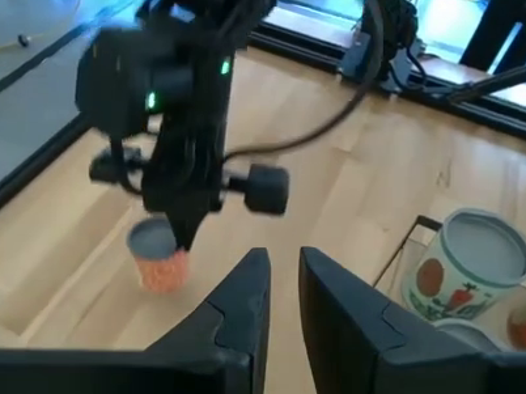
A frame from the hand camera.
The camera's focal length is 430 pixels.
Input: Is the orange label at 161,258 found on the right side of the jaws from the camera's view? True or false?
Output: false
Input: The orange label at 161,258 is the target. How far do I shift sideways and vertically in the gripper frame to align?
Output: left by 3.7 inches, down by 6.3 inches
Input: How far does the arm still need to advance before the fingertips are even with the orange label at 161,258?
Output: 11.7 inches
